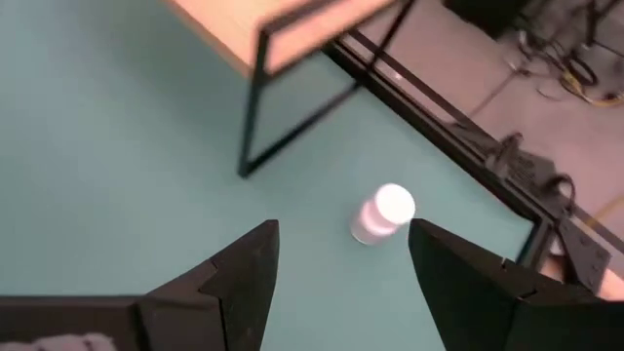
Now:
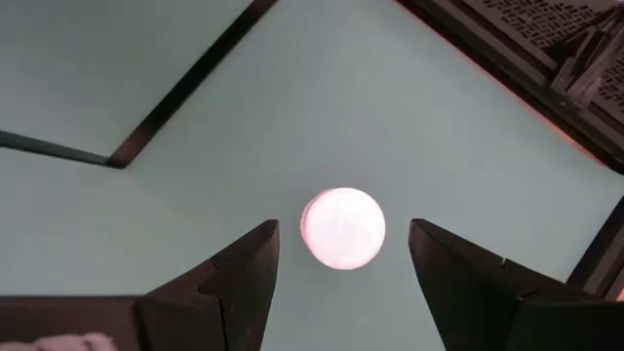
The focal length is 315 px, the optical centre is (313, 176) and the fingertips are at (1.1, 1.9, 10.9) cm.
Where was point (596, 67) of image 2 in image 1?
[503, 159]
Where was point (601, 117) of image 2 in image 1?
[511, 186]
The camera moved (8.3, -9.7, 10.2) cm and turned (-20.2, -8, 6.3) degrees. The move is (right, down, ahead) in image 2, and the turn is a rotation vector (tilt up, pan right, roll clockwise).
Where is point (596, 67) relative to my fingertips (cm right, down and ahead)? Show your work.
Same point in image 1: (503, 159)
Lens distortion: small
Without the rotation = (503, 159) rotated by (20.2, 8, -6.3) degrees = (584, 2)
Parallax in y = 2 - 67 = -65 px
Pixels from centre = 2 - 176 = -174 px
Depth = (focal length * move down - pixels from centre * move ahead) / parallax = (315 * (-9.7) - (-174) * 10.2) / (-65) = (-3055.5 - (-1774.8)) / (-65) = -1280.7 / (-65) = 19.7 cm
Right of the camera ~ 17.9 cm
Down from the camera ~ -7.0 cm
From the fingertips = (right, down, depth) - fingertips = (17.9, -7.0, 19.7) - (1.1, 1.9, 10.9) = (16.8, -8.9, 8.8) cm
Would the fingertips close on that exact spot? no
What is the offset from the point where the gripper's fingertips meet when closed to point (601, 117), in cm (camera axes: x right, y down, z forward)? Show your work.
Same point in image 1: (511, 186)
Lens distortion: small
Without the rotation = (511, 186) rotated by (20.2, 8, -6.3) degrees = (590, 36)
Parallax in y = 36 - 117 = -81 px
Pixels from centre = 36 - 176 = -140 px
Depth = (focal length * move down - pixels from centre * move ahead) / parallax = (315 * (-9.7) - (-140) * 10.2) / (-81) = (-3055.5 - (-1428)) / (-81) = -1627.5 / (-81) = 20.1 cm
Right of the camera ~ 18.6 cm
Down from the camera ~ -3.8 cm
From the fingertips = (right, down, depth) - fingertips = (18.6, -3.8, 20.1) - (1.1, 1.9, 10.9) = (17.5, -5.7, 9.2) cm
Would the fingertips close on that exact spot? no
